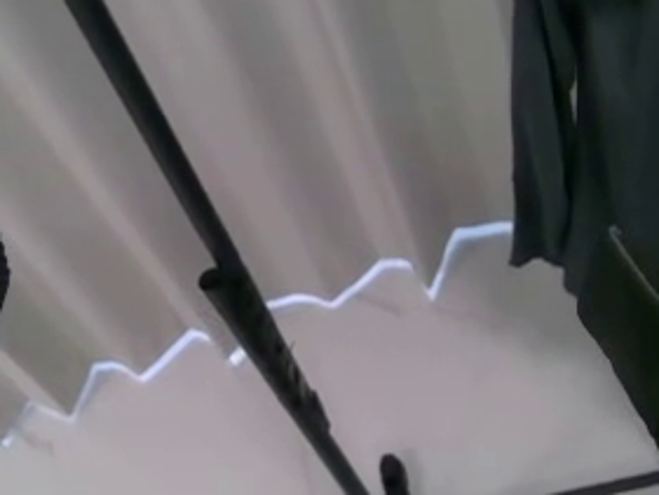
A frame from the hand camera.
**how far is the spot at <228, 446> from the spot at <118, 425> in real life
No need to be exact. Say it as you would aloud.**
Twenty-five centimetres.

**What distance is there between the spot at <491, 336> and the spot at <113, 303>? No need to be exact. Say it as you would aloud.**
Sixty-nine centimetres.

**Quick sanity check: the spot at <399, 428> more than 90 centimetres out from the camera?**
Yes.

